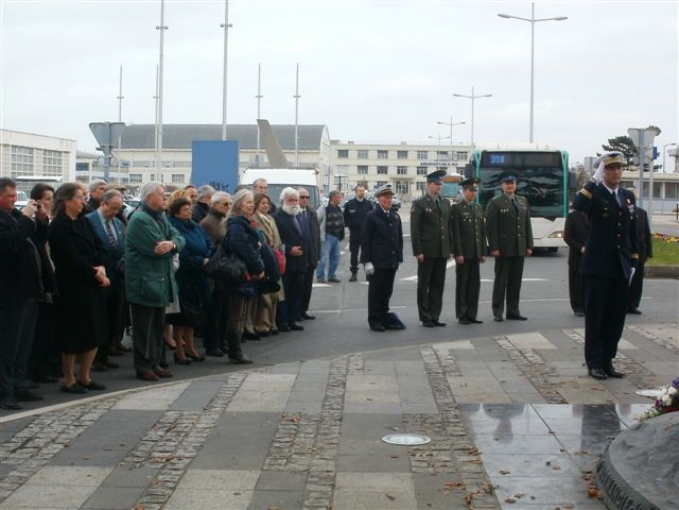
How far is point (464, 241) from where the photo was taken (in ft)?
45.8

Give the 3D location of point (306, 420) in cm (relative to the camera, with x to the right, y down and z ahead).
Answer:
(-26, 130, 802)

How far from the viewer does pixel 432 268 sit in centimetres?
1378

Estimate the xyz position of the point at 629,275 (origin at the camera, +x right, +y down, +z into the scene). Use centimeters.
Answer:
(273, 19, 962)

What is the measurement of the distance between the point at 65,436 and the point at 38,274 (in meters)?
1.79

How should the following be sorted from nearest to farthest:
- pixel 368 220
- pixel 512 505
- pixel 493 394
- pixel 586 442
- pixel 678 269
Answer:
pixel 512 505
pixel 586 442
pixel 493 394
pixel 368 220
pixel 678 269

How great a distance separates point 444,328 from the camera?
44.4 ft

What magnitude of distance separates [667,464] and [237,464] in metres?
2.73

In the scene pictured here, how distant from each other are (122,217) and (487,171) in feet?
60.7

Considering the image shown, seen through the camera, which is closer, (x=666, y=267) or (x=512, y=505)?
(x=512, y=505)

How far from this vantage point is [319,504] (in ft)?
19.4

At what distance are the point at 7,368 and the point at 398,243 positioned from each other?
610 centimetres

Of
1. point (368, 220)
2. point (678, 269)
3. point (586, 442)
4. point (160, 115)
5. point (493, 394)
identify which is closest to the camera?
point (586, 442)

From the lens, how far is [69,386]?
9148mm

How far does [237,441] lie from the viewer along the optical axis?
7328 millimetres

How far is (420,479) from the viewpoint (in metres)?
6.41

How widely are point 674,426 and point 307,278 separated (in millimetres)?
8992

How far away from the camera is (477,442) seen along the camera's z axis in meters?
7.29

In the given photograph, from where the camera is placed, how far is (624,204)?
9.70 metres

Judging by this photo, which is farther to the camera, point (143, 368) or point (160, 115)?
point (160, 115)

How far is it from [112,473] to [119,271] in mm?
4118

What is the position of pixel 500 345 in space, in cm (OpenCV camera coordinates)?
(186, 105, 1184)

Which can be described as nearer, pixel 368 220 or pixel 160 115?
pixel 368 220
